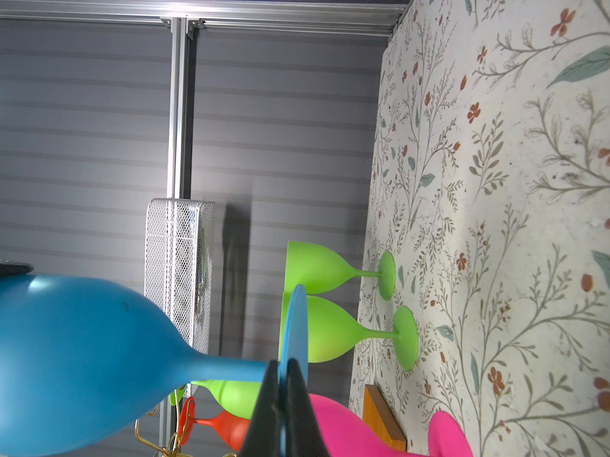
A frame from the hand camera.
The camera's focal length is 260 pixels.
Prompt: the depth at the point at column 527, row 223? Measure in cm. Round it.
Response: 19 centimeters

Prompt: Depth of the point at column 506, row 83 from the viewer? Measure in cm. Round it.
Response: 21 centimeters

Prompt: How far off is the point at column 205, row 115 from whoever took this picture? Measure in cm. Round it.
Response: 59 centimeters

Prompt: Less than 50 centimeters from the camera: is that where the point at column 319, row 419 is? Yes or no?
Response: yes

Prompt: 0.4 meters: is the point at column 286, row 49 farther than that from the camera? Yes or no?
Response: yes

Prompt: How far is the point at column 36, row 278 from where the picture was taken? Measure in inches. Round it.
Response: 4 inches

